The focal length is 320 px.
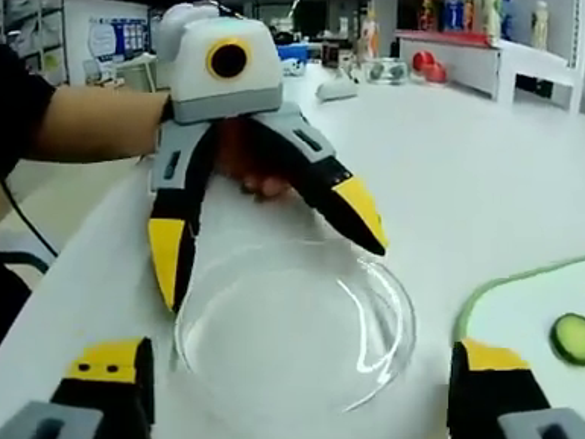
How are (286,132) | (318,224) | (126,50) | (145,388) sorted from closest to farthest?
(145,388) → (286,132) → (318,224) → (126,50)

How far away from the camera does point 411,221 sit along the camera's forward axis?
22.6cm

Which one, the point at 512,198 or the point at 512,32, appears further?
the point at 512,32

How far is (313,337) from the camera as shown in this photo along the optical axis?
145mm

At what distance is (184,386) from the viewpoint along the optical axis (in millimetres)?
121

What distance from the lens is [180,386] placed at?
12.1 cm

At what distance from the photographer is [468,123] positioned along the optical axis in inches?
18.22

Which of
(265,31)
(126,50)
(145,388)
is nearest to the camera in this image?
(145,388)

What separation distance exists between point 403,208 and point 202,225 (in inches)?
6.04

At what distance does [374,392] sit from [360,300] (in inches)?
2.21

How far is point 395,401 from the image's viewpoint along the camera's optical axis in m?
0.112

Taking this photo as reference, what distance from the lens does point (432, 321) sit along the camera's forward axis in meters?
0.147

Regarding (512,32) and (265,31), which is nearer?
(265,31)

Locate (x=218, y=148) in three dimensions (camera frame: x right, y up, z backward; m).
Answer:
(-0.060, 0.056, -0.247)

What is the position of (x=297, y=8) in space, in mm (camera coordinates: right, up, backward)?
(85, 4419, -5673)

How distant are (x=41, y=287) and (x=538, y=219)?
0.383 m

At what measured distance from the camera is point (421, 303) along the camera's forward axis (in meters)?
0.158

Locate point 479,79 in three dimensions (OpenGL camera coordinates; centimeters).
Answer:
(52.7, 38.2, -72.5)

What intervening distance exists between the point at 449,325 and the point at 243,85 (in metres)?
0.188

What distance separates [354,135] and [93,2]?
7224 millimetres

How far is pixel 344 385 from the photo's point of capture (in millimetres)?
122

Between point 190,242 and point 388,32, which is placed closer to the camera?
point 190,242

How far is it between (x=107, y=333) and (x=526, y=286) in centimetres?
23.5
